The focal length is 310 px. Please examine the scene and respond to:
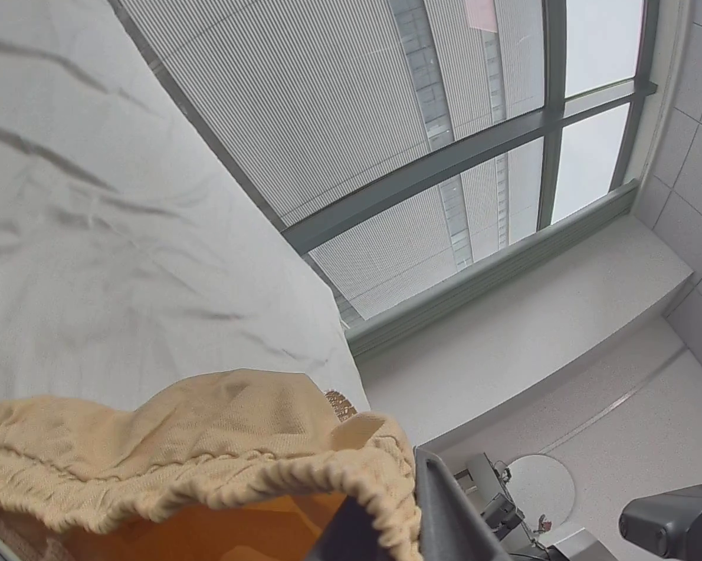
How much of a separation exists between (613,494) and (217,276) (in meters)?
3.13

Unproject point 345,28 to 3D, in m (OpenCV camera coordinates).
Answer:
(-0.053, -0.971, 0.989)

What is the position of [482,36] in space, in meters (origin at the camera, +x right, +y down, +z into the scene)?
(0.552, -1.134, 1.089)

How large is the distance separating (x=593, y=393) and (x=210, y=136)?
3.26 meters

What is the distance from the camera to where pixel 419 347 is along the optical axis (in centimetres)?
222.8

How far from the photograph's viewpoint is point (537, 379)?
177.2cm

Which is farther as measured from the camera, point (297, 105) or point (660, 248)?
point (660, 248)

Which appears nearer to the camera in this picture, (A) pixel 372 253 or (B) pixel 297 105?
(B) pixel 297 105

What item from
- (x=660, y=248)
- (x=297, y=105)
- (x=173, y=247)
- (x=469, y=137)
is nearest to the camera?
(x=173, y=247)

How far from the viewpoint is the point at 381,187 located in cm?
152.0

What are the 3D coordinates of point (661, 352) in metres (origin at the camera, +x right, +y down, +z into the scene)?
(2.891, 0.658, 1.920)

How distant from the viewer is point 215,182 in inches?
37.37

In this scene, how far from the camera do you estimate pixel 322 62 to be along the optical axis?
1.07m

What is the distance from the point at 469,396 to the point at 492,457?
0.86 m

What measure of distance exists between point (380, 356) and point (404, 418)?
518mm

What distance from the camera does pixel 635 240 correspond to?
1.90m

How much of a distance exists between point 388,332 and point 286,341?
54.64 inches

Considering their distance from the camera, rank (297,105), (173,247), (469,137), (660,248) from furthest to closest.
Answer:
(660,248), (469,137), (297,105), (173,247)

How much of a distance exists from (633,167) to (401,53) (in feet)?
7.32

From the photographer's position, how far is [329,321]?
141.8cm

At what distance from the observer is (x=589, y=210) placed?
1.91 meters

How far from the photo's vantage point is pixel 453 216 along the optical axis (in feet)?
5.78
